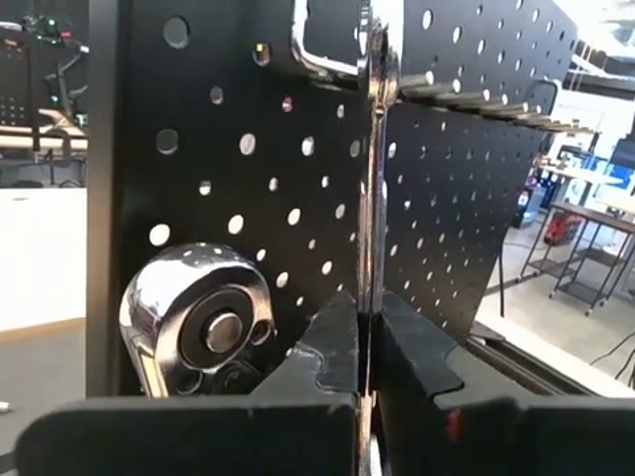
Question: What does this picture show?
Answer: A dark gripper is closed around a shiny metal tool in front of a black pegboard, with a ratchet head visible to the left.

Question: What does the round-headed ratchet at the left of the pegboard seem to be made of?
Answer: Shiny, chrome-like metal

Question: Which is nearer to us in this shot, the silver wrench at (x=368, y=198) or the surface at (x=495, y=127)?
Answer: Pretty sure it's the silver wrench at (x=368, y=198).

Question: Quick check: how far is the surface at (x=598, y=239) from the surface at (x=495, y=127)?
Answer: Close to 397.6 centimeters.

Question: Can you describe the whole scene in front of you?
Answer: Your gripper's dark jaws are at the bottom of the view, around a shiny metal tool seen edge-on. Behind it is a black pegboard with a row of metal pegs and a chrome ratchet. Further back is a bright room with tables and various equipment.

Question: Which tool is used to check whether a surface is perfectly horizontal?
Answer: A spirit level

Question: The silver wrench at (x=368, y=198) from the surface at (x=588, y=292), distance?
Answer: roughly 403.2 centimeters

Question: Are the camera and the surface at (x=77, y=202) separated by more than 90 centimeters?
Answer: yes

